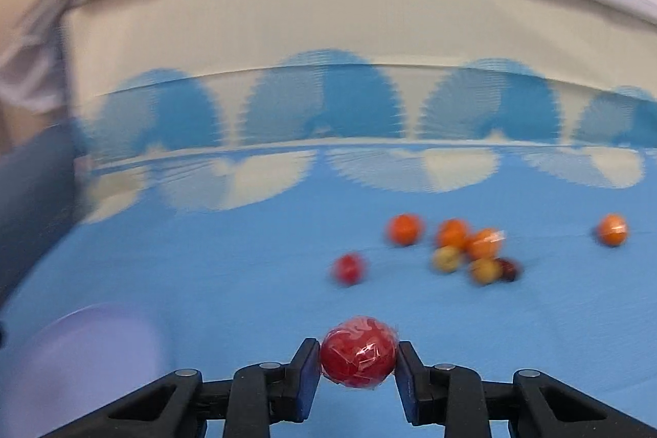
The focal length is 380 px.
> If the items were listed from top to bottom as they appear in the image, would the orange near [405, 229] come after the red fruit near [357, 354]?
no
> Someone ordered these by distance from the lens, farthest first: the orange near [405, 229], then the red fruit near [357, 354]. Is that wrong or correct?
correct
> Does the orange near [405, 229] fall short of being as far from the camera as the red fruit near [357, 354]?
no
